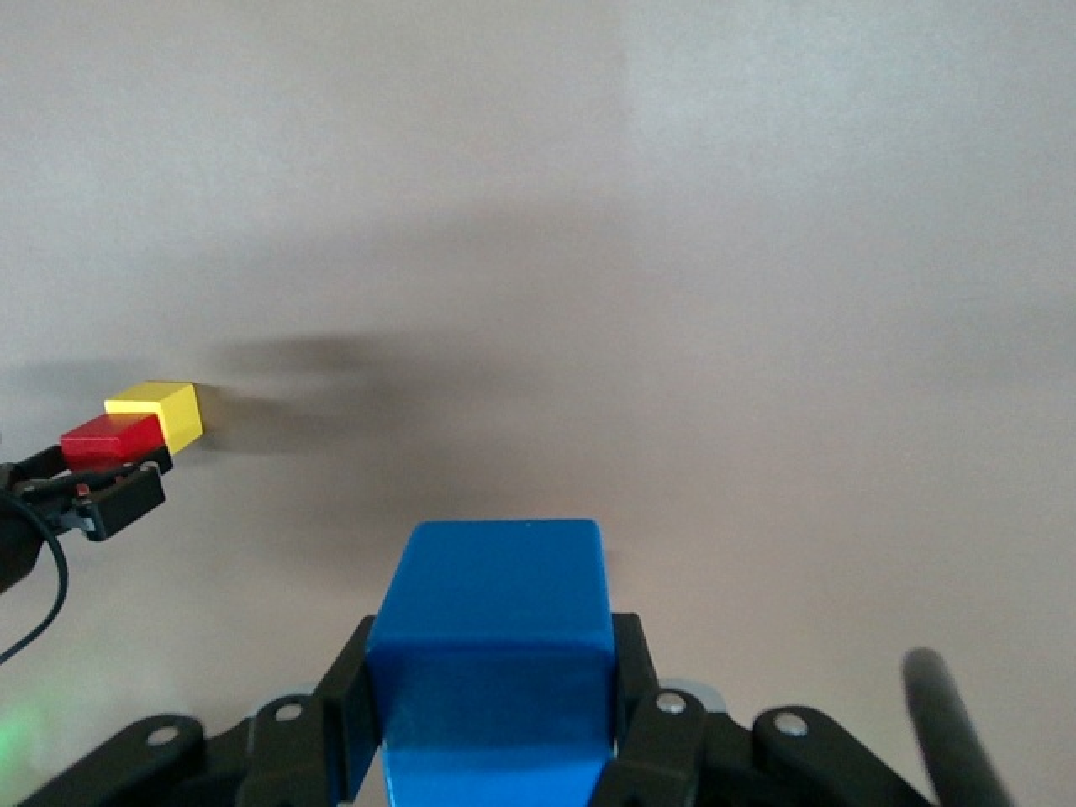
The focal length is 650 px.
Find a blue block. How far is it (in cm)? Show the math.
Pixel: (491, 654)
Opposite edges: (369, 663), (614, 663)
Span in the image = 614 − 369 = 245 px
True span ≈ 4.9 cm
Distance from the camera = focal length × true span ÷ span in the image = 650 × 4.9 ÷ 245 = 13.0 cm
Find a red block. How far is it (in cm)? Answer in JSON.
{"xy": [110, 441], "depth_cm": 48.1}
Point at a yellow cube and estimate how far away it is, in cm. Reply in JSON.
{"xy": [165, 399], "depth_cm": 53.4}
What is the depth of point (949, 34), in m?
0.418
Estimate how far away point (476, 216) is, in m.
0.493
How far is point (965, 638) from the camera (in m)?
0.579
